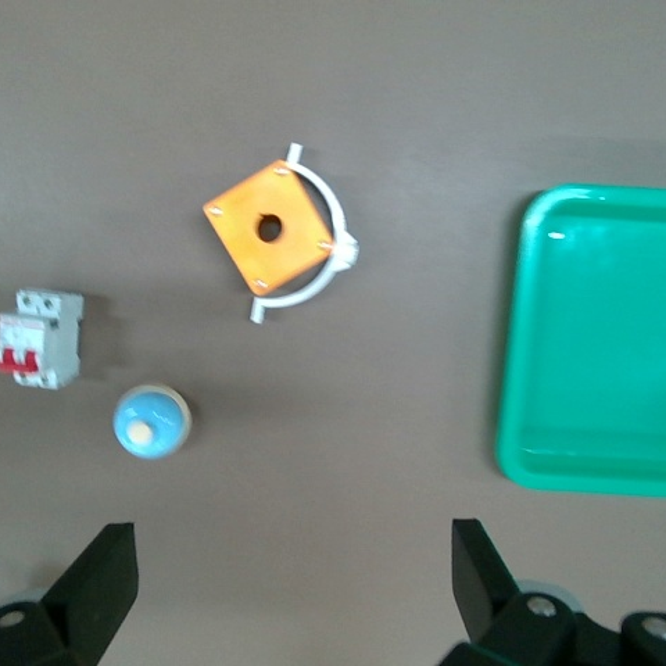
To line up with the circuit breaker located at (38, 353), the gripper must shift left.
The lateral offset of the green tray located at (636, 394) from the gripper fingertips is 29.3 cm right.
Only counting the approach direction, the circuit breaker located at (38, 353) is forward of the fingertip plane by 26.4 cm.
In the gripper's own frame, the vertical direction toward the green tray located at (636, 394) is down.
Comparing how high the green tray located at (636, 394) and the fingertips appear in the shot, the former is higher.
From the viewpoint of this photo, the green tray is 48.5 cm away.
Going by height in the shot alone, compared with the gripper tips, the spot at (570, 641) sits lower.
